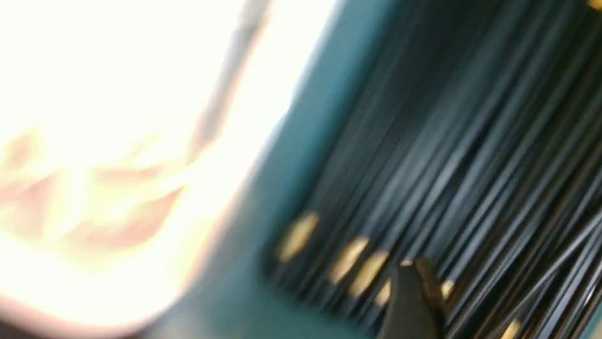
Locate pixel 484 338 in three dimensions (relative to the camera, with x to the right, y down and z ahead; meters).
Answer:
(0.085, 0.079, 0.263)

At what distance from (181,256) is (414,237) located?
11.3 centimetres

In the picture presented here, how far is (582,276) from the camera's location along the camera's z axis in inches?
10.46

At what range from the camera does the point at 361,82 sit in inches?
10.13

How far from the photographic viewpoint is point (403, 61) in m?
0.257

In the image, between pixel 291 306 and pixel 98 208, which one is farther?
pixel 291 306

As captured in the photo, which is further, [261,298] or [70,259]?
[261,298]

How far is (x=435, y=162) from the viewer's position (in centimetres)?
25.9

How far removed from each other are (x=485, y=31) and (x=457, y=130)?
48mm

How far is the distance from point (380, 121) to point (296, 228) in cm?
6.2

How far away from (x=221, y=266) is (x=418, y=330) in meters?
0.176

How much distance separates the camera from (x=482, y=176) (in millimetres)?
260

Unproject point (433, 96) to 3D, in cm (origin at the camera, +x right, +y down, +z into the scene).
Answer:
(6.1, -3.3, 25.8)

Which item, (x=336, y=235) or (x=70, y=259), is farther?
(x=336, y=235)

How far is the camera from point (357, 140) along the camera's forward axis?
0.844ft

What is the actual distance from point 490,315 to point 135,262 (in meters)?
0.164

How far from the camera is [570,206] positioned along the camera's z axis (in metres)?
0.262

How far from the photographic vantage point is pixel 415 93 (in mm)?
258

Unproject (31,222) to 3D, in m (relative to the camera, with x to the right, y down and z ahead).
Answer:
(-0.091, 0.018, 0.202)

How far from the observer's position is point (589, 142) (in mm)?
260

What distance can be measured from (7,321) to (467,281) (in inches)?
8.25
